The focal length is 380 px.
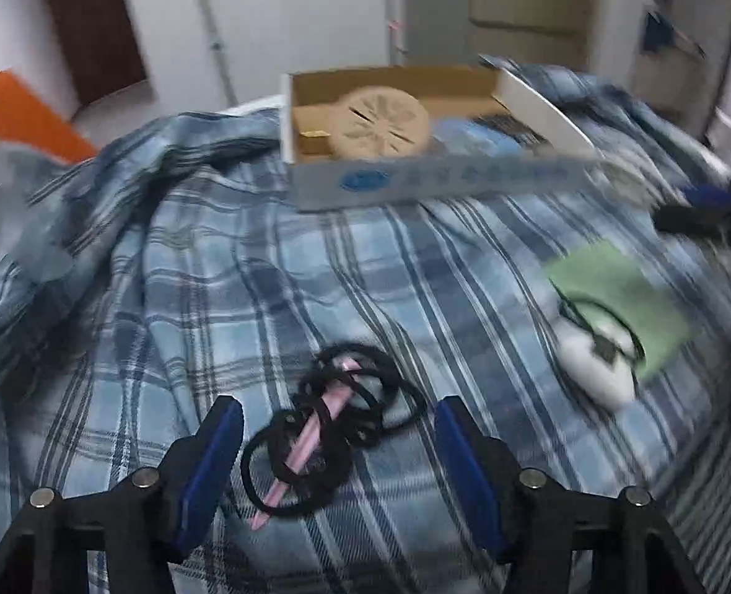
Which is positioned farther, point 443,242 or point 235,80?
point 235,80

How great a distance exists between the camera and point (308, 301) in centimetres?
19.2

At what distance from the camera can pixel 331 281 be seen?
20.7 cm

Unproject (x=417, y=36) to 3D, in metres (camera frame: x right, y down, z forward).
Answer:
(0.208, -0.951, 1.146)

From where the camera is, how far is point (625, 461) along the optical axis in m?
0.14

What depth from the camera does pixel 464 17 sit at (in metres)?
0.87

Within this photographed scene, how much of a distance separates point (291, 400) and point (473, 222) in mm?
163

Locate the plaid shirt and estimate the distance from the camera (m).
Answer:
(191, 283), 0.208 m

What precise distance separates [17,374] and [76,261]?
0.252 ft

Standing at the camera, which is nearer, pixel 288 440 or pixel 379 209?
pixel 288 440

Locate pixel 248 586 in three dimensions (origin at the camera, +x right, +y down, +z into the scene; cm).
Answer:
(-4.1, 10.6, 10.5)

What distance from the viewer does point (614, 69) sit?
1156mm

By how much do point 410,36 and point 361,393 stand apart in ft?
4.83

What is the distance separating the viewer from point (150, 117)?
7.373ft

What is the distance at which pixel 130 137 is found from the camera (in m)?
0.22

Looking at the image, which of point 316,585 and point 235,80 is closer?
point 316,585

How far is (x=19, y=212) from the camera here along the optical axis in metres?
0.14

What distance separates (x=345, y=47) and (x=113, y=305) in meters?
1.42
